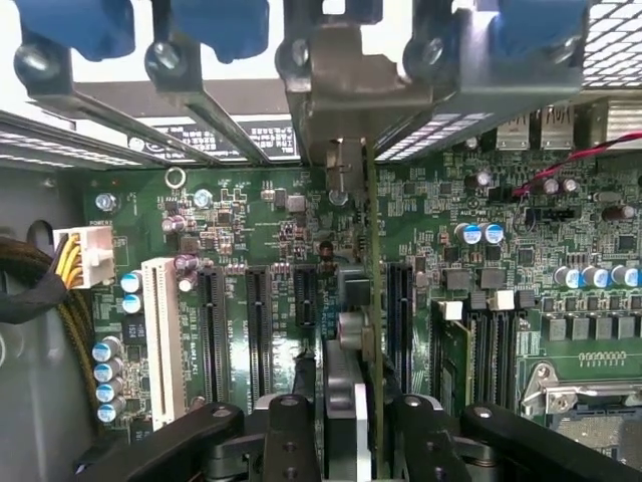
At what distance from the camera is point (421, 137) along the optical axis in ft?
0.342

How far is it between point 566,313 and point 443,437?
12.6cm

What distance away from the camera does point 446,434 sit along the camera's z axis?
8.7 centimetres

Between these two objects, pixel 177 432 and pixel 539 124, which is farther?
pixel 539 124

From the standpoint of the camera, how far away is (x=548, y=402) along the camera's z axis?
0.178 m

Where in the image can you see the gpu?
(374, 330)

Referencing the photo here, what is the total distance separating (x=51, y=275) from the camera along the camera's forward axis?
0.134 m

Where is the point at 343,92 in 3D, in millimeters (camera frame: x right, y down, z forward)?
(4, -25, 64)

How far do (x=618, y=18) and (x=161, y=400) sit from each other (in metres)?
0.191

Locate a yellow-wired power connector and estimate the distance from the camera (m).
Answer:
[84,257], 0.147 m

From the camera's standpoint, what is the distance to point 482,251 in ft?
0.573

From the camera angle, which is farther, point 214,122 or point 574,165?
point 574,165

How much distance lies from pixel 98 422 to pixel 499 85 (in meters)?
0.204

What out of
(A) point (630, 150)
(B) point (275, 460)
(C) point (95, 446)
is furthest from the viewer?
(C) point (95, 446)

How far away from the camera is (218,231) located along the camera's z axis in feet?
0.560

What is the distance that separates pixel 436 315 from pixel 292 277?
0.065 meters

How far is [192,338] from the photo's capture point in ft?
0.571

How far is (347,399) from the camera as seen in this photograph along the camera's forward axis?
0.366ft

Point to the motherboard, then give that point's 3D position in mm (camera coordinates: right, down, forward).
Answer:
(261, 230), at (-25, -7, 171)

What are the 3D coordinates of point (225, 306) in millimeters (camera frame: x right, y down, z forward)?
(-42, 27, 174)
